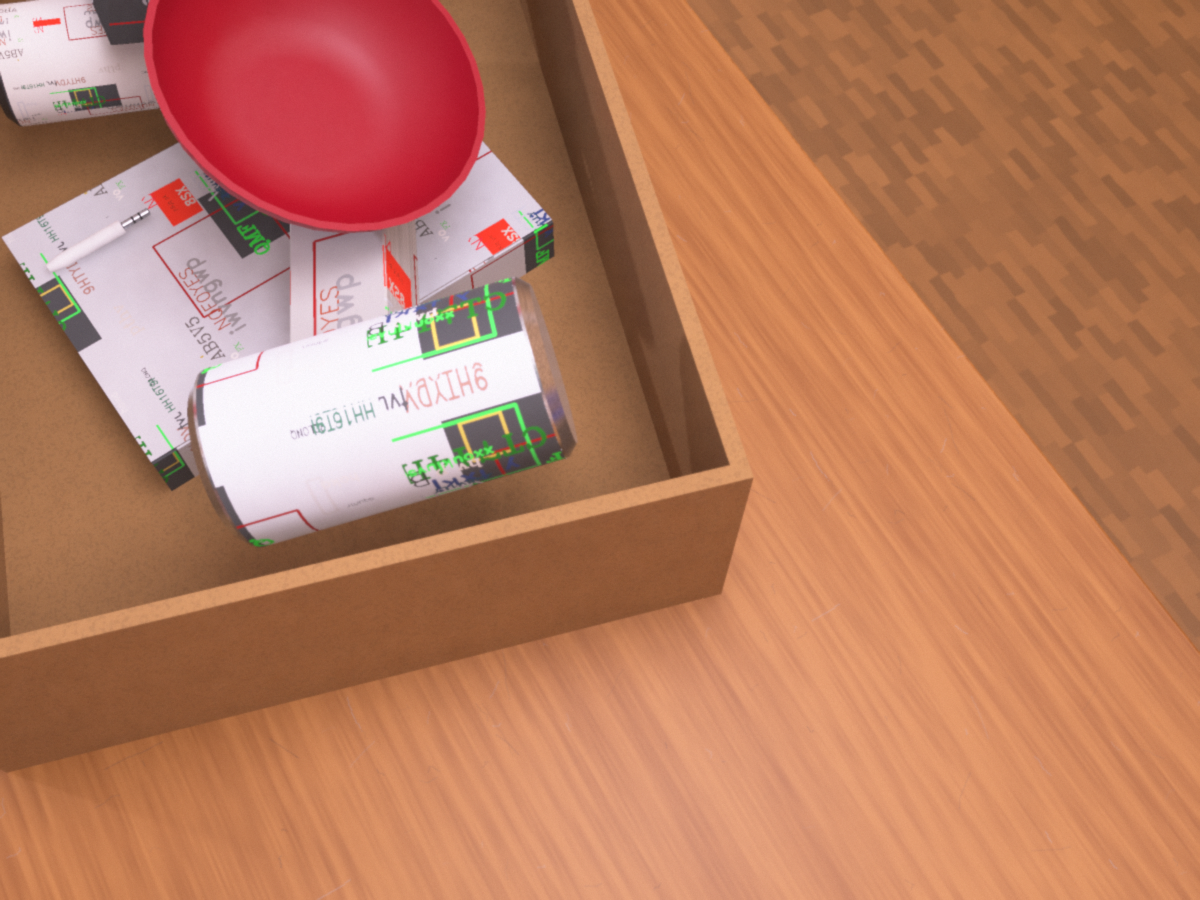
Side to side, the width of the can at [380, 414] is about 64 millimetres.
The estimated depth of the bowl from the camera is 554 millimetres.
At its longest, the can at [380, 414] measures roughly 123 millimetres.
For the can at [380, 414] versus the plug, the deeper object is the plug.
